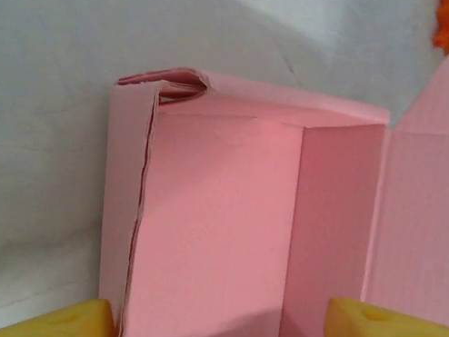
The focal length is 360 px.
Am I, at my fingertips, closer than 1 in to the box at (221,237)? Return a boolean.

false

